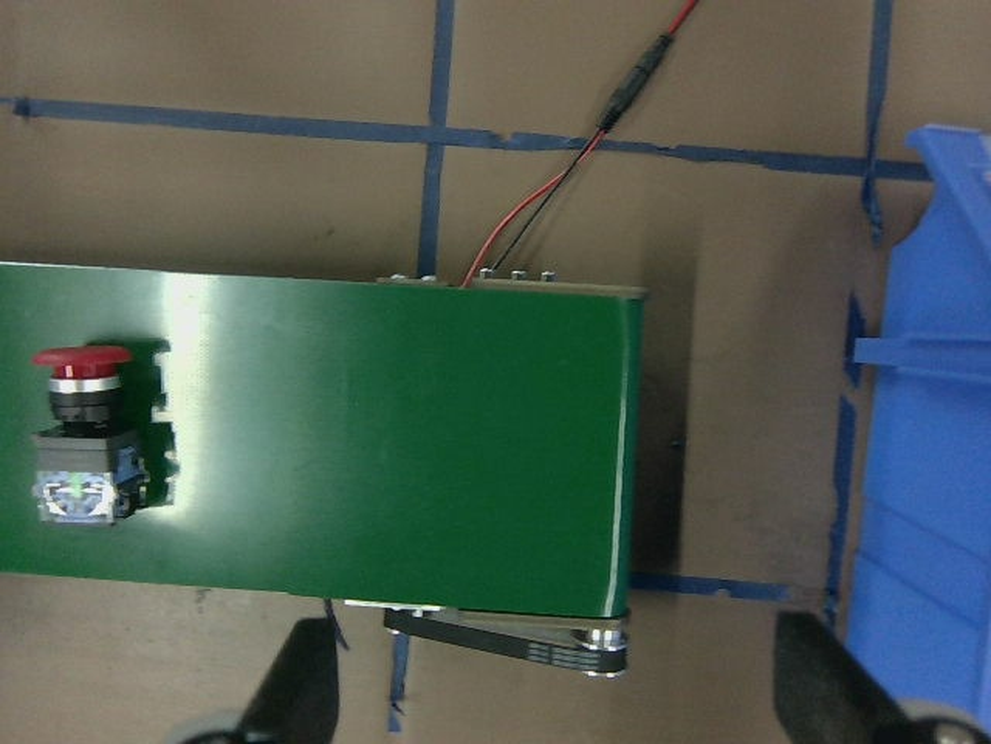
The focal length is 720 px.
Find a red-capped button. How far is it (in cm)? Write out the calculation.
Pixel: (78, 363)
Edge pixels: (34, 362), (118, 362)
Apparent size = 118 - 34 = 84 px
Physical size ≈ 4.0 cm
Depth = focal length * physical size / apparent size = 720 * 4.0 / 84 = 34.3 cm
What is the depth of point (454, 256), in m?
0.402
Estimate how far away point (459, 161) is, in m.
0.399
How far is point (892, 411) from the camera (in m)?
0.373
